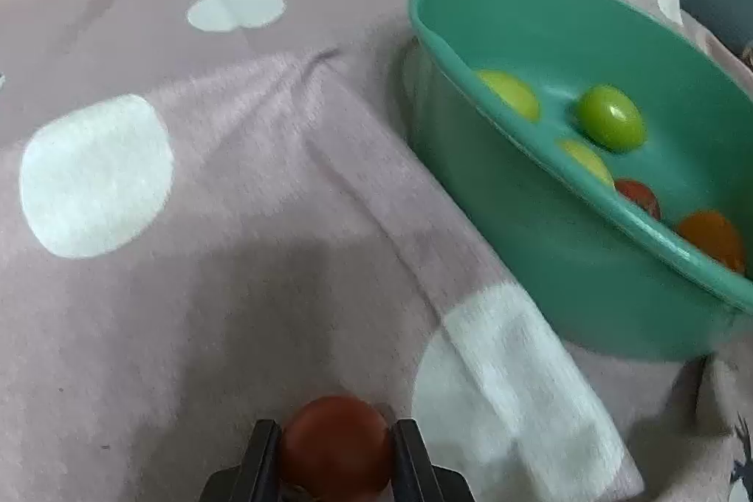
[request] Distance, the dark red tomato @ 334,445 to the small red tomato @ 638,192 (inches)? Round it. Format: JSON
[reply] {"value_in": 7}
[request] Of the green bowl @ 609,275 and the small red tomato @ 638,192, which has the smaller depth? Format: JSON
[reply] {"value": "green bowl"}
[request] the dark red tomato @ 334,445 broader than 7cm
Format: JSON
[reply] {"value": false}
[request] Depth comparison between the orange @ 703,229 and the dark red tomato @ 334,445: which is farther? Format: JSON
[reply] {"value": "orange"}
